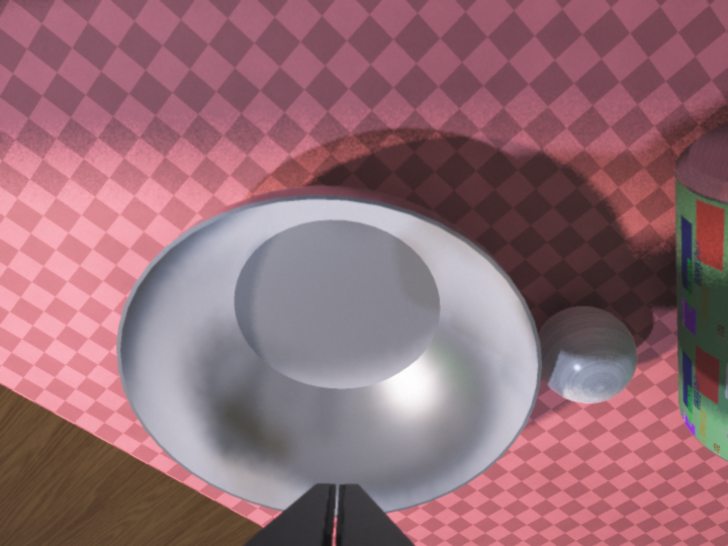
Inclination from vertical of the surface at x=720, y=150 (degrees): 0 deg
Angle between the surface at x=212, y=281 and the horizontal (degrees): 46 deg
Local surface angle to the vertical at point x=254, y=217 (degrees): 40 deg
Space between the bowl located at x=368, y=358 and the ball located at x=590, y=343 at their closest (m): 0.017 metres
